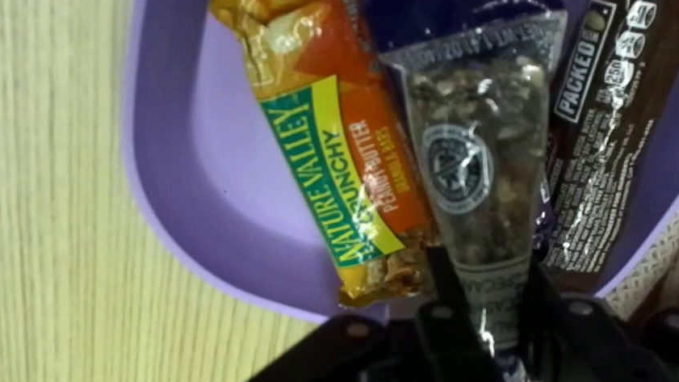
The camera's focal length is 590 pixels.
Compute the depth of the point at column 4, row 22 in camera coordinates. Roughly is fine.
Seen from the camera, the point at column 4, row 22 lies at a depth of 19 centimeters.
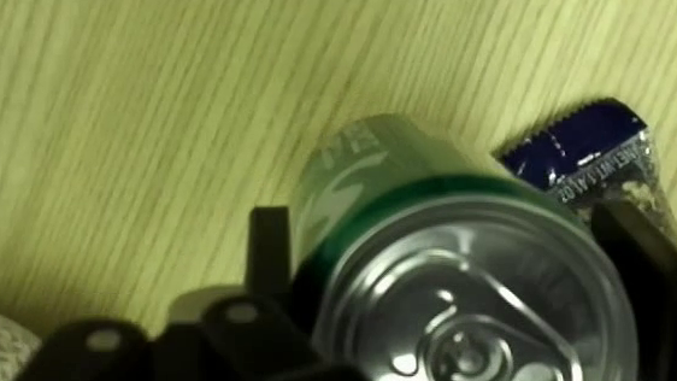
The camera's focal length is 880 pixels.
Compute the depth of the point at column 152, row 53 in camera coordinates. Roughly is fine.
Seen from the camera, the point at column 152, row 53 lies at a depth of 25 centimeters.
